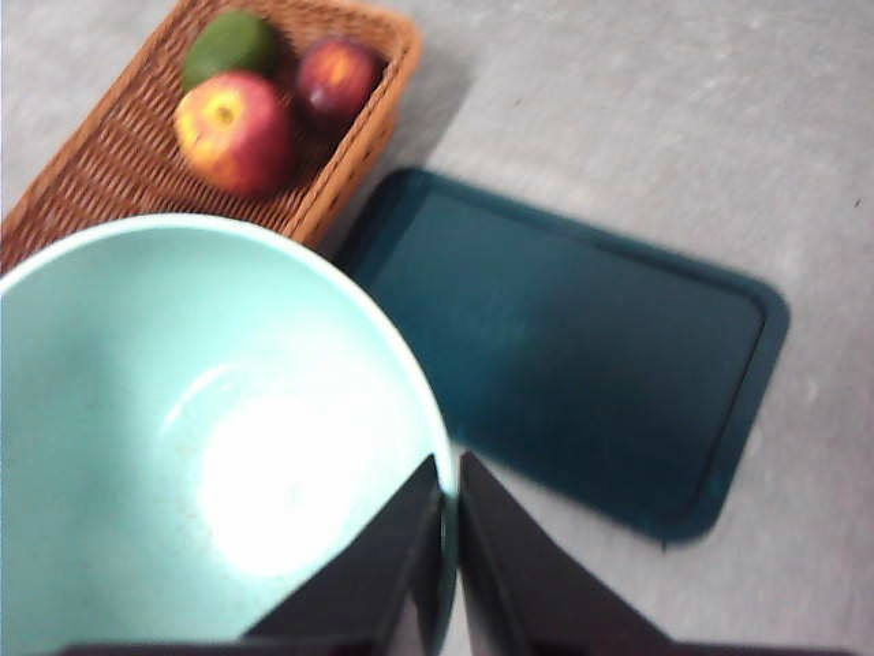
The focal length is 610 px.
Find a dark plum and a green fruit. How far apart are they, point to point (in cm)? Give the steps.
Dark plum: at (335, 75), depth ≈ 38.5 cm
Green fruit: at (230, 45), depth ≈ 41.2 cm
Offset in the image plane ≈ 8.1 cm
Depth offset = 41.2 − 38.5 = 2.7 cm
Total distance = √(offset in the image plane² + depth offset²) = √(8.1² + 2.7²) = 8.5 cm
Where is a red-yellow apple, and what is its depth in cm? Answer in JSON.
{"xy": [234, 130], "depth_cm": 37.6}
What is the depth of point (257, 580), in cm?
15.1
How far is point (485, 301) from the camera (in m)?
0.383
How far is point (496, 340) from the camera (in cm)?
37.2
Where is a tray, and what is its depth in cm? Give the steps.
Position in the image: (587, 343)
Edges: (501, 463), (588, 226)
Span in the image = √((588 − 501)² + (463 − 226)²) = 252 px
Actual span ≈ 15.7 cm
Distance = focal length × actual span ÷ span in the image = 610 × 15.7 ÷ 252 = 38.0 cm
